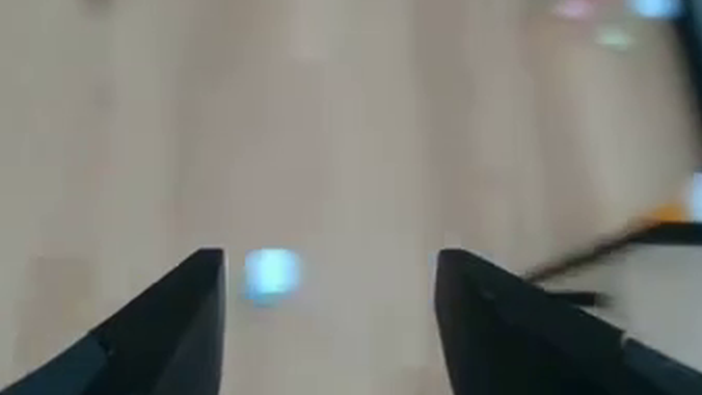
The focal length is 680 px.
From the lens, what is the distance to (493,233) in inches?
20.62

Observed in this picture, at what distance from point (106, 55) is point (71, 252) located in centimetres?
15.7

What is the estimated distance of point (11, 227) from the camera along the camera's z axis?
43.7 centimetres

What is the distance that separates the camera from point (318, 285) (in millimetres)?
477

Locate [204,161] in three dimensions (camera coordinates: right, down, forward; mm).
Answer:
(-109, -27, 487)

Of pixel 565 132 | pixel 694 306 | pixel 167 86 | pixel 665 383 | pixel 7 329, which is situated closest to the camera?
pixel 665 383

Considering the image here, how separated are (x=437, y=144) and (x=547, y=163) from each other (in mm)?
90

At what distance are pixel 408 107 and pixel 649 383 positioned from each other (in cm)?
48.3

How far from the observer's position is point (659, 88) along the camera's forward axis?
60.6 cm

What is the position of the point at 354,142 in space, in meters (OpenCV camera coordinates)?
(0.000, -0.043, 0.521)

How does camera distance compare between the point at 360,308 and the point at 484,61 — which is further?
the point at 484,61

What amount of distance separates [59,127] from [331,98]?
20.8cm

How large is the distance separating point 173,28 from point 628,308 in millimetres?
372

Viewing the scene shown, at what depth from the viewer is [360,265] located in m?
0.490

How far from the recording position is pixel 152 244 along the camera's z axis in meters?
0.458

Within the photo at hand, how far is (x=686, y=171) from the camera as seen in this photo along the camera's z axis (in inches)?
22.94

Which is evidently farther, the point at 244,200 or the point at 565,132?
the point at 565,132

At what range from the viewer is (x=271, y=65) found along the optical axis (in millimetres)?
526

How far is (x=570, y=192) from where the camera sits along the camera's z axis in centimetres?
55.1

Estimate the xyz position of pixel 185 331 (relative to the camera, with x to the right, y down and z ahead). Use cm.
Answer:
(-1.9, 1.5, 7.6)

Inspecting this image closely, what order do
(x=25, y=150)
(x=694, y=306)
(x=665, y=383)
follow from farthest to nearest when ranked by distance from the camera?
(x=25, y=150), (x=694, y=306), (x=665, y=383)

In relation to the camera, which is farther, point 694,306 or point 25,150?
point 25,150

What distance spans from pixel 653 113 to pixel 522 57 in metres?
0.118
